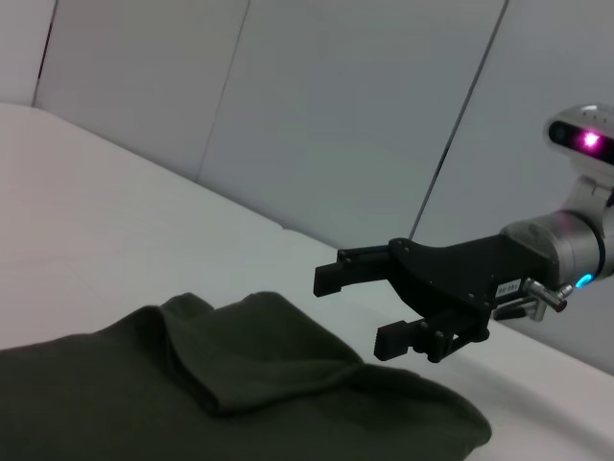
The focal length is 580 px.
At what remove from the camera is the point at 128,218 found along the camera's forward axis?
2.245 feet

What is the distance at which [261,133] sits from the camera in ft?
3.091

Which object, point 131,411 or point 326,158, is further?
point 326,158

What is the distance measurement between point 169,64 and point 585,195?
2.468ft

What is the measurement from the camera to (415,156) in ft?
2.755

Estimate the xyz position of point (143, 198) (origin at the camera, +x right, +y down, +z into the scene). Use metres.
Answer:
(-0.212, -0.049, 0.790)

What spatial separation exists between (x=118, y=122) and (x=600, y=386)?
862mm

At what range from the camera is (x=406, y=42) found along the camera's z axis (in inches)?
32.85

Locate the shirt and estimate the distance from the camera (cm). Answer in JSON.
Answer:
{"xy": [192, 384], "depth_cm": 38.1}

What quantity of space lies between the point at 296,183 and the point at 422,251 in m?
0.519

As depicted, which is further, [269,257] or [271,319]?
[269,257]

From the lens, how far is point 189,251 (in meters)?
0.645

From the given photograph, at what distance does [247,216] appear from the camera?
894mm

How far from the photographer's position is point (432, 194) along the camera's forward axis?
2.740ft

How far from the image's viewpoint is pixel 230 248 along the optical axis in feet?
2.321

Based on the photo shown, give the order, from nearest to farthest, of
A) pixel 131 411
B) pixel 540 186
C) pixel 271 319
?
pixel 131 411
pixel 271 319
pixel 540 186

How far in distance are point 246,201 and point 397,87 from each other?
30.1 cm

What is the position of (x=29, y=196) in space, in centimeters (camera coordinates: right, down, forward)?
(-29.6, -4.2, 64.5)
